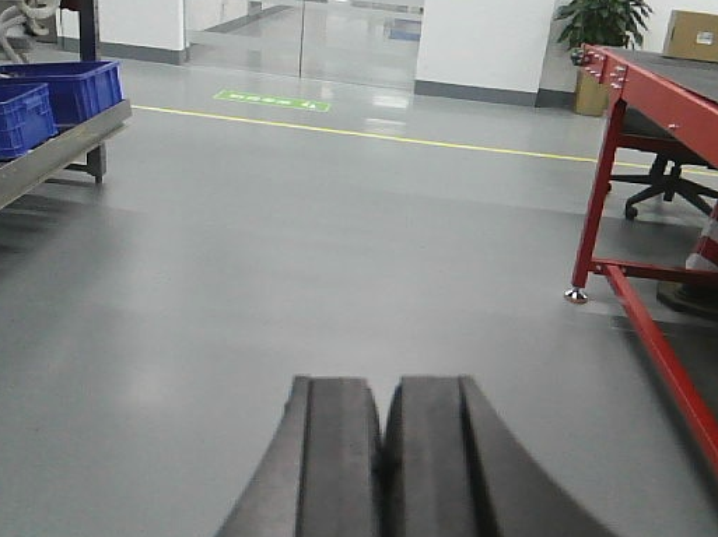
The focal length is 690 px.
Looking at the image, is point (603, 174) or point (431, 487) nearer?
point (431, 487)

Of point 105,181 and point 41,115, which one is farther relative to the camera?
point 105,181

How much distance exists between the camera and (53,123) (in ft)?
7.323

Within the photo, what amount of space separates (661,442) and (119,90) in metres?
2.172

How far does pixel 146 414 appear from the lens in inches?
61.07

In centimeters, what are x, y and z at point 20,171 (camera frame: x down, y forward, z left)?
(-26.8, 193.7, 92.6)

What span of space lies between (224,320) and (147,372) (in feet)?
0.993

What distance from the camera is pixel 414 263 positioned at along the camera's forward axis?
2402mm

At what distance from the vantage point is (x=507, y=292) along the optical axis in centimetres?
225.0

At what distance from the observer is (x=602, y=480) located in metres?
1.474

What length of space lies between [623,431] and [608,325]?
542 mm

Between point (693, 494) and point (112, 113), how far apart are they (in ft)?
7.171

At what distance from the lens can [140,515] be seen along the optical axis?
1.295 m

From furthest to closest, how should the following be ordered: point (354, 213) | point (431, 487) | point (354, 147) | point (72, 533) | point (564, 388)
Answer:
point (354, 147), point (354, 213), point (564, 388), point (72, 533), point (431, 487)

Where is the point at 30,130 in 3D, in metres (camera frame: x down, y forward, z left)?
(-0.409, 2.078, 0.968)

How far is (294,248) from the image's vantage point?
243.6 centimetres

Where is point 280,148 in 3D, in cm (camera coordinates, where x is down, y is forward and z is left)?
(-62.0, 357.0, 40.1)

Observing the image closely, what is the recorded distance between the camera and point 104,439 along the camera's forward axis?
4.813ft

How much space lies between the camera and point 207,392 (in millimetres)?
1641

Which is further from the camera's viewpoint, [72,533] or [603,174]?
[603,174]

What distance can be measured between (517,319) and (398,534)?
2071 millimetres

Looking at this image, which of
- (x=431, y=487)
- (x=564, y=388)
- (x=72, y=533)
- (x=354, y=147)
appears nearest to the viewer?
(x=431, y=487)

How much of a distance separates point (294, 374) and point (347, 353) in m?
0.187
